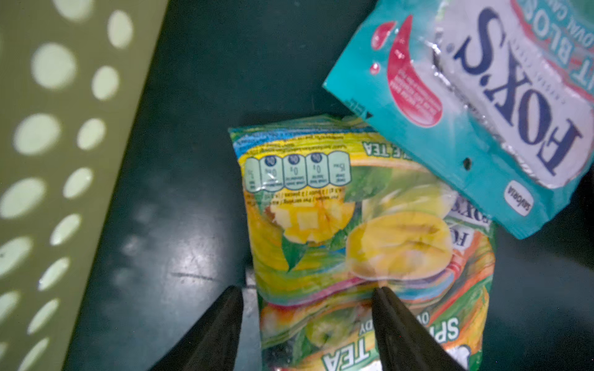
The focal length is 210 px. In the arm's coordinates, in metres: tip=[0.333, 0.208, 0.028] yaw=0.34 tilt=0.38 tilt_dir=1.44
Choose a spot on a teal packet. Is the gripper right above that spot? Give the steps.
Teal packet: pixel (466, 96)
Going straight down, the gripper lands at: (305, 299)
Error right in the picture ~ 0.060 m
Error up in the picture ~ 0.082 m
Picture right, in the arm's axes = (cos(yaw), sin(yaw)) = (cos(0.34), sin(0.34)) = (0.943, 0.333)
Picture up, in the arm's axes = (-sin(yaw), cos(yaw)) = (-0.333, 0.943)
Move = error right * picture right + error up * picture up = 0.060 * (0.943, 0.333) + 0.082 * (-0.333, 0.943) = (0.029, 0.097) m
Goal = tip + move = (0.333, 0.208) + (0.029, 0.097) = (0.362, 0.305) m
Length of the move = sqrt(0.029**2 + 0.097**2) = 0.101 m
Lined up (within 0.02 m)? 0.101 >= 0.02, so no
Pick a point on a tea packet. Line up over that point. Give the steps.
Tea packet: pixel (354, 231)
Going straight down, the gripper lands at: (305, 299)
Error right in the picture ~ 0.019 m
Error up in the picture ~ 0.032 m
Picture right, in the arm's axes = (cos(yaw), sin(yaw)) = (cos(0.34), sin(0.34)) = (0.943, 0.333)
Picture up, in the arm's axes = (-sin(yaw), cos(yaw)) = (-0.333, 0.943)
Move = error right * picture right + error up * picture up = 0.019 * (0.943, 0.333) + 0.032 * (-0.333, 0.943) = (0.007, 0.037) m
Goal = tip + move = (0.333, 0.208) + (0.007, 0.037) = (0.340, 0.245) m
Length of the move = sqrt(0.007**2 + 0.037**2) = 0.038 m
Already lined up (within 0.02 m)? 0.038 >= 0.02, so no
